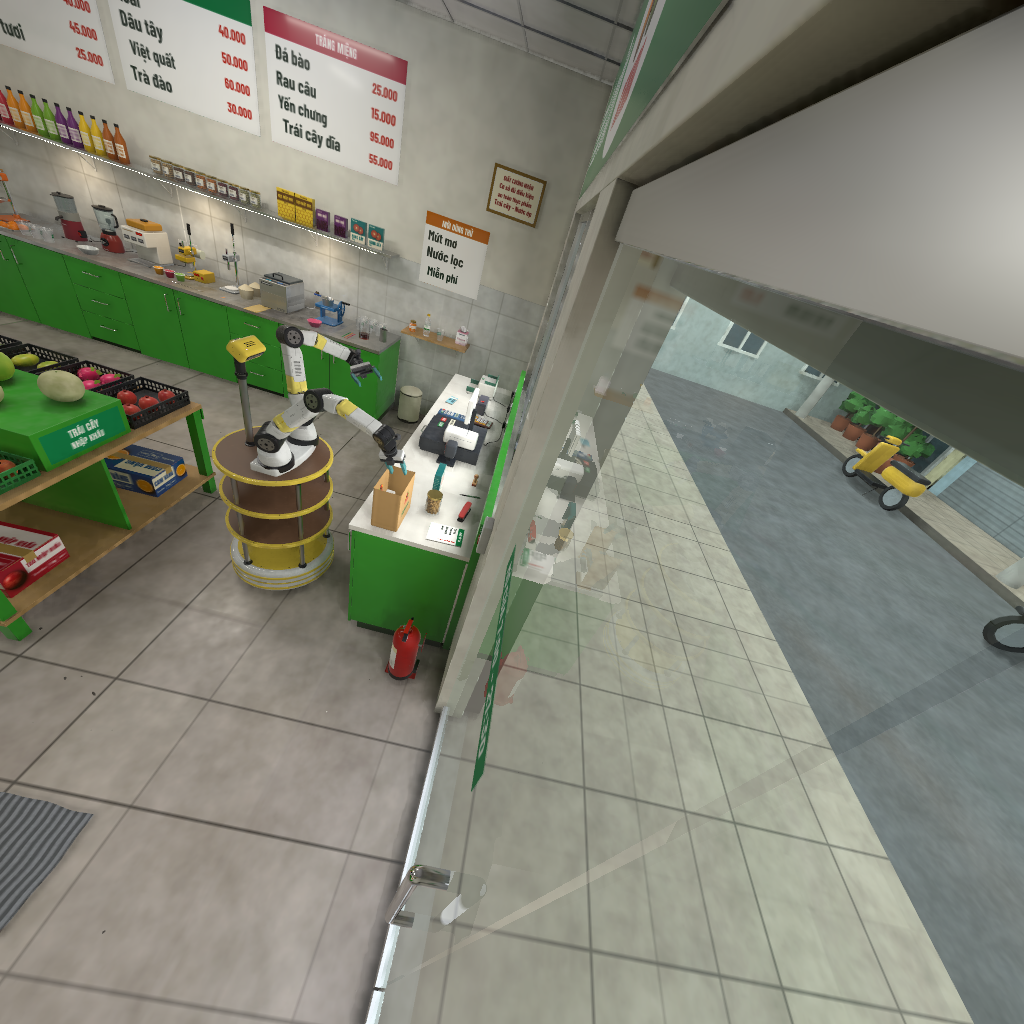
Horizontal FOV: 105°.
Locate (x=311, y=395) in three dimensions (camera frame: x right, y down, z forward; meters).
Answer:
(-0.882, -0.513, 1.725)

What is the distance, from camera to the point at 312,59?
3191mm

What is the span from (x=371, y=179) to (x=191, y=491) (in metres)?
3.190

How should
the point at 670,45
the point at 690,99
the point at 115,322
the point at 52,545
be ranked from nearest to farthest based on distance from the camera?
the point at 690,99
the point at 670,45
the point at 52,545
the point at 115,322

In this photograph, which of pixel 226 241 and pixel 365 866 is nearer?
pixel 365 866

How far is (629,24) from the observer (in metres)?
2.195

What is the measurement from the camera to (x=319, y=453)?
2.282 m

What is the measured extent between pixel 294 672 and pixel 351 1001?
132.0 centimetres

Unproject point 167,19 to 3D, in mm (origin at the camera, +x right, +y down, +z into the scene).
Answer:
(-2761, -3946, 3141)

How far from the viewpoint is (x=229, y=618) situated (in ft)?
7.569

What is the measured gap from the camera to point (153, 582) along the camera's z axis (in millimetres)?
2346

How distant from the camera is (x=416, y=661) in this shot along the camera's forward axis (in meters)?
2.328

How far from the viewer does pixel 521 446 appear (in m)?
1.326

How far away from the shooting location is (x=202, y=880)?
4.952 ft

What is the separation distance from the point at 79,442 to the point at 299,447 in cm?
101.7

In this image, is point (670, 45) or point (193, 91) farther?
point (193, 91)

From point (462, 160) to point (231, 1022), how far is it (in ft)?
17.351

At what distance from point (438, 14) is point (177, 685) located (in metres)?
4.888

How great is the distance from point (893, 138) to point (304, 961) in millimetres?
2378

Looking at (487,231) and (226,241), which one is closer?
(487,231)

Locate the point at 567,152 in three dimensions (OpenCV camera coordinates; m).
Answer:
(0.477, -3.090, 3.370)

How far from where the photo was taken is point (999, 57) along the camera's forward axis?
5.02 inches

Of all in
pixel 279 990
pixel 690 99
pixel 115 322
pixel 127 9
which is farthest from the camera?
pixel 115 322
